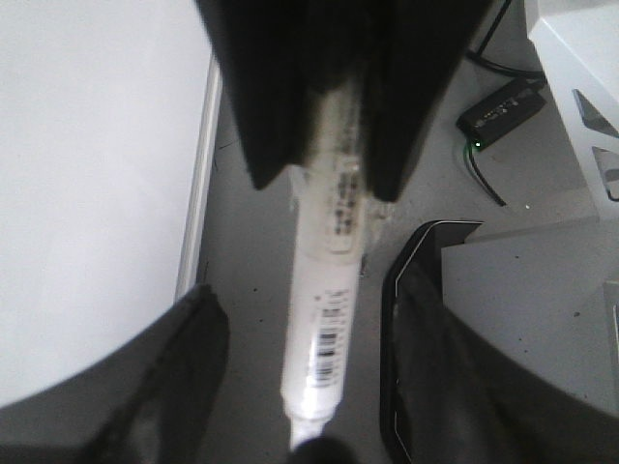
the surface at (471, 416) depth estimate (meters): 0.07
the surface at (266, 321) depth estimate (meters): 1.05
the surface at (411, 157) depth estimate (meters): 0.09
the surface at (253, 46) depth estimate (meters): 0.08
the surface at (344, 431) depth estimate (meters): 0.98
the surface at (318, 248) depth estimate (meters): 0.10
